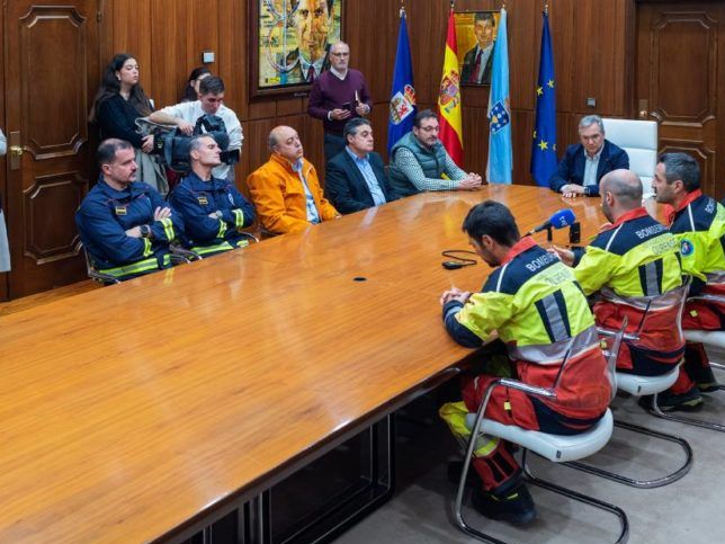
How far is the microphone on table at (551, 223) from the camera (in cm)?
491.2
